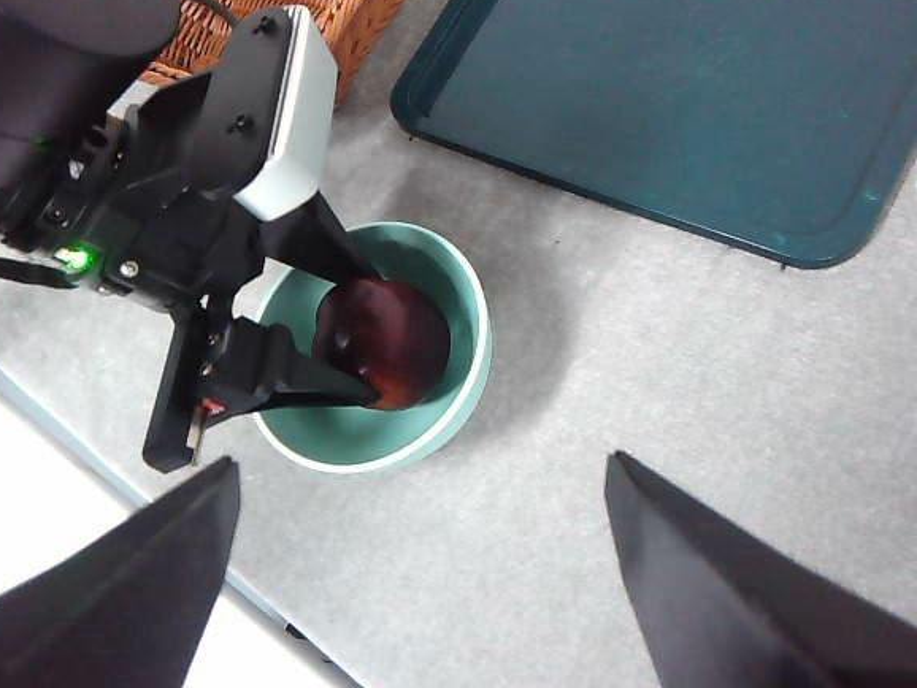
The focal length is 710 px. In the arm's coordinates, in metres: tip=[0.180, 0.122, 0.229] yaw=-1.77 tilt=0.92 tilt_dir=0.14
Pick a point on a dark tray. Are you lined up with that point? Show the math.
Dark tray: pixel (706, 86)
Where the gripper would land if it went straight down: (624, 596)
Error right in the picture ≈ 0.073 m
Error up in the picture ≈ 0.238 m
Picture right, in the arm's axes = (cos(yaw), sin(yaw)) = (cos(-1.77), sin(-1.77)) = (-0.198, -0.980)
Picture up, in the arm's axes = (-sin(yaw), cos(yaw)) = (0.980, -0.198)
Move = error right · picture right + error up · picture up = 0.073 · (-0.198, -0.980) + 0.238 · (0.980, -0.198) = (0.219, -0.119) m
Target = tip + move = (0.180, 0.122) + (0.219, -0.119) = (0.399, 0.003) m
Distance to move = √(0.219² + (-0.119)²) = 0.249 m
Lined up (within 0.02 m)? 0.249 ≥ 0.02, so no
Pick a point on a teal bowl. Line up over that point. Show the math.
Teal bowl: pixel (340, 441)
Where the gripper would land if it went straight down: (624, 596)
Error right in the picture ≈ -0.112 m
Error up in the picture ≈ 0.065 m
Picture right, in the arm's axes = (cos(yaw), sin(yaw)) = (cos(-1.77), sin(-1.77)) = (-0.198, -0.980)
Picture up, in the arm's axes = (-sin(yaw), cos(yaw)) = (0.980, -0.198)
Move = error right · picture right + error up · picture up = -0.112 · (-0.198, -0.980) + 0.065 · (0.980, -0.198) = (0.086, 0.097) m
Target = tip + move = (0.180, 0.122) + (0.086, 0.097) = (0.266, 0.219) m
Distance to move = √(0.086² + 0.097²) = 0.130 m
Lined up already (within 0.02 m)? 0.130 ≥ 0.02, so no
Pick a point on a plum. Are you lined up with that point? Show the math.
Plum: pixel (383, 332)
Where the gripper would land if it went straight down: (624, 596)
Error right in the picture ≈ -0.074 m
Error up in the picture ≈ 0.097 m
Picture right, in the arm's axes = (cos(yaw), sin(yaw)) = (cos(-1.77), sin(-1.77)) = (-0.198, -0.980)
Picture up, in the arm's axes = (-sin(yaw), cos(yaw)) = (0.980, -0.198)
Move = error right · picture right + error up · picture up = -0.074 · (-0.198, -0.980) + 0.097 · (0.980, -0.198) = (0.110, 0.053) m
Target = tip + move = (0.180, 0.122) + (0.110, 0.053) = (0.290, 0.175) m
Distance to move = √(0.110² + 0.053²) = 0.122 m
Lined up (within 0.02 m)? 0.122 ≥ 0.02, so no
